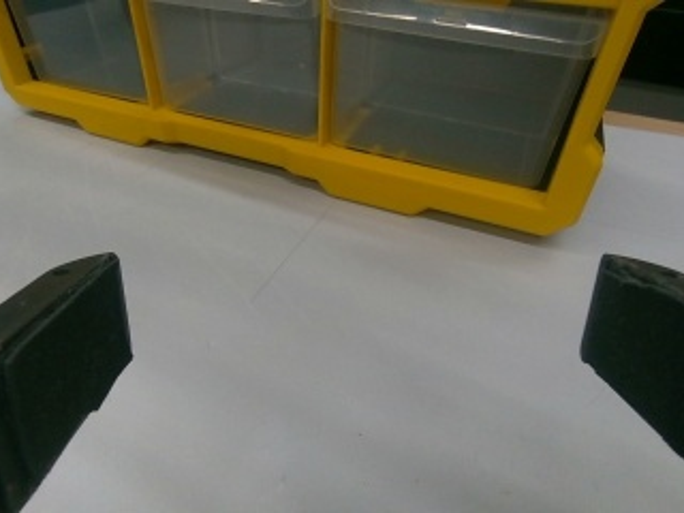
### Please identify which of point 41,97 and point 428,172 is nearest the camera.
point 428,172

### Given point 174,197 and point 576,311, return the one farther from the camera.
point 174,197

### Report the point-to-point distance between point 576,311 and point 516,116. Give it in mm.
93

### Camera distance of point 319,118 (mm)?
253

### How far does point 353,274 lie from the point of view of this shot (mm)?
226

